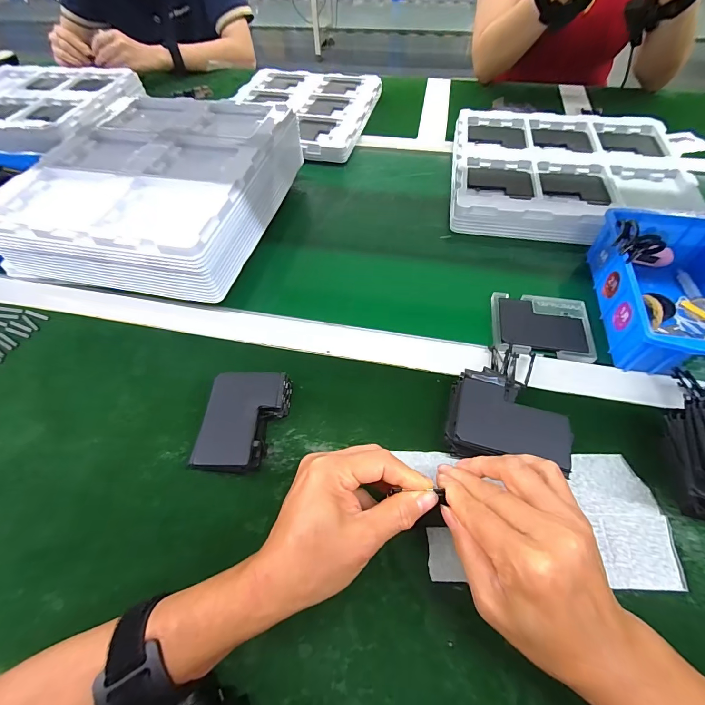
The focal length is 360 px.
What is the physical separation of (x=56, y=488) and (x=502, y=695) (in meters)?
0.371

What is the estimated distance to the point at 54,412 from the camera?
345 mm

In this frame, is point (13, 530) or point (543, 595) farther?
point (13, 530)

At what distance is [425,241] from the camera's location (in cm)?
50.4

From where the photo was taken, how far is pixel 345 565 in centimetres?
20.6

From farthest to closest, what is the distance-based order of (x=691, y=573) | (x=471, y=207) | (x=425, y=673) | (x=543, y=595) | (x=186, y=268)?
1. (x=471, y=207)
2. (x=186, y=268)
3. (x=691, y=573)
4. (x=425, y=673)
5. (x=543, y=595)

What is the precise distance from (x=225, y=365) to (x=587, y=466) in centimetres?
35.7

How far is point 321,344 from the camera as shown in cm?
38.8

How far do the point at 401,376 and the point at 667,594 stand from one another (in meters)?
0.259

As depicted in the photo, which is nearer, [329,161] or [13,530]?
[13,530]

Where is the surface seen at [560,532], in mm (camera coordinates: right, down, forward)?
(110, 96, 189)

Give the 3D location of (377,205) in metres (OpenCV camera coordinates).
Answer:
(0.039, -0.223, 0.540)

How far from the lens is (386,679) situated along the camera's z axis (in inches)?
9.09

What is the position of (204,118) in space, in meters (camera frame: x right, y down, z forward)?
(-0.205, -0.324, 0.494)

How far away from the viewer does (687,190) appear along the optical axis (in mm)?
478

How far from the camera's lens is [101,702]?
183 millimetres

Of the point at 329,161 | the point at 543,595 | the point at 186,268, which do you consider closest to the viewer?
the point at 543,595

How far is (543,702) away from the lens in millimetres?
228

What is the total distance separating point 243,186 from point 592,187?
460 mm

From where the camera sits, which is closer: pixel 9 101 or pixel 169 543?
pixel 169 543

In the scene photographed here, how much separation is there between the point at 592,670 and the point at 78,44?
1169mm

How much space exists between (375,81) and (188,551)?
0.858 metres

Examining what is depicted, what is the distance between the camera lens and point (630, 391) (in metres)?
0.359
